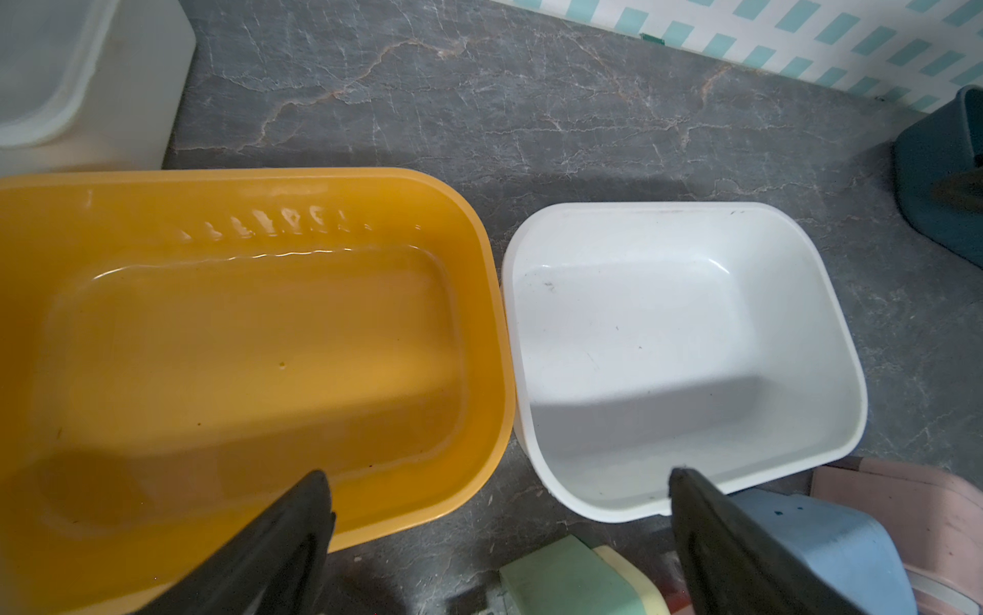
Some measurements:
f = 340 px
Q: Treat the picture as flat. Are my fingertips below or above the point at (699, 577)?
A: Above.
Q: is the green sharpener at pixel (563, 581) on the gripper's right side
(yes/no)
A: yes
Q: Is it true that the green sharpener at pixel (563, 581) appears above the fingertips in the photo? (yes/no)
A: No.
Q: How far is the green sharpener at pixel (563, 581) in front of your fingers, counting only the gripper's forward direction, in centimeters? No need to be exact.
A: Approximately 3 cm.
